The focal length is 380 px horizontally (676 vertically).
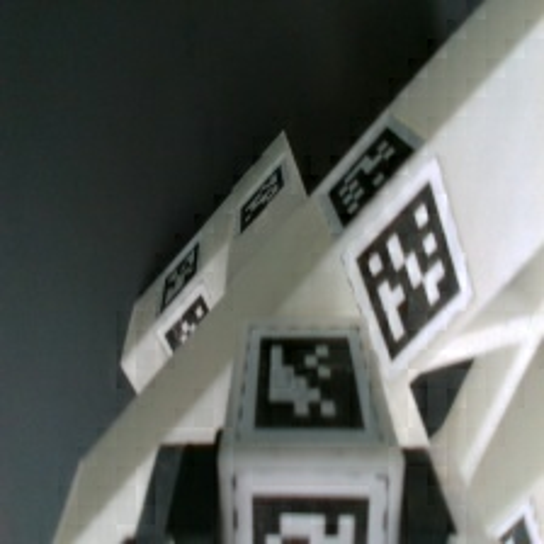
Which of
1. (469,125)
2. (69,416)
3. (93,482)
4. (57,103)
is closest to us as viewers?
(469,125)

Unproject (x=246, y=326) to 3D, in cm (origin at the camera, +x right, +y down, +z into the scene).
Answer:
(-0.7, 0.7, 8.5)

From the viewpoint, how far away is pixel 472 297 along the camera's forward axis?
0.096 metres

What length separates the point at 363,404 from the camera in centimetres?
6.9

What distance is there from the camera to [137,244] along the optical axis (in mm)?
192

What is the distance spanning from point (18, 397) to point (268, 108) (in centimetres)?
15.8

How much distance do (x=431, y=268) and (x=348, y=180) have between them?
0.087 ft

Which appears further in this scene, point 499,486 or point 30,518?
point 30,518

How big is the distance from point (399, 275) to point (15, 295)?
190 mm

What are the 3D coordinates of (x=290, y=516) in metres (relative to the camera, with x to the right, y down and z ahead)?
(0.002, 0.023, 0.064)

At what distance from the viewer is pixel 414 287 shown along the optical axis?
0.095 m

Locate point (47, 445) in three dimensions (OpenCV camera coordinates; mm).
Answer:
(-126, 55, 212)

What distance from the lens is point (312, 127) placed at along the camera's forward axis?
0.187 meters

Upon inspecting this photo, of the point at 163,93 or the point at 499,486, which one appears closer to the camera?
the point at 499,486

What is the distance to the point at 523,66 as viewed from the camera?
86mm

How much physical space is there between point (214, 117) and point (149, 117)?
30 mm

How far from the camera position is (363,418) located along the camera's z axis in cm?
6.7

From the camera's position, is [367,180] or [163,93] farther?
[163,93]

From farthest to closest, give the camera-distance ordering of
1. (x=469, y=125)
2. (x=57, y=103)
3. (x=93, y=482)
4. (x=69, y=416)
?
(x=69, y=416) → (x=57, y=103) → (x=93, y=482) → (x=469, y=125)

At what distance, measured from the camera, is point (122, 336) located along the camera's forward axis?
7.95 inches

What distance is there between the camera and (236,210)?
169 millimetres

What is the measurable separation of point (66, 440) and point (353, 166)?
0.605 ft
